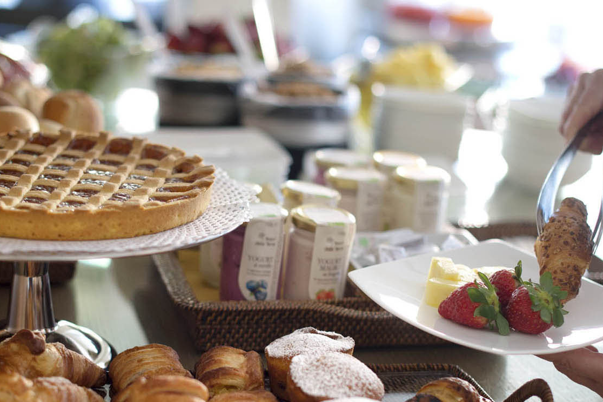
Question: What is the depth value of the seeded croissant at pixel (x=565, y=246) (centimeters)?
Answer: Its depth is about 92.8 centimeters.

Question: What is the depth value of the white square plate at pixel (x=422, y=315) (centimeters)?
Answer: Its depth is about 87.5 centimeters.

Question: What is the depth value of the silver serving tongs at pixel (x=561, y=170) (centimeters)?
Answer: Its depth is about 104.8 centimeters.

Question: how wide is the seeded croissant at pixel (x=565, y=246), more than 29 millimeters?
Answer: yes

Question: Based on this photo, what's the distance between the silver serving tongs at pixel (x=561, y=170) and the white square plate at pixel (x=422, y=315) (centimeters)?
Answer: About 25.9 centimeters, straight-line.

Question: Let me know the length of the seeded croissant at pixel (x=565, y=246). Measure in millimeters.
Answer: Best guess, 85 millimeters.

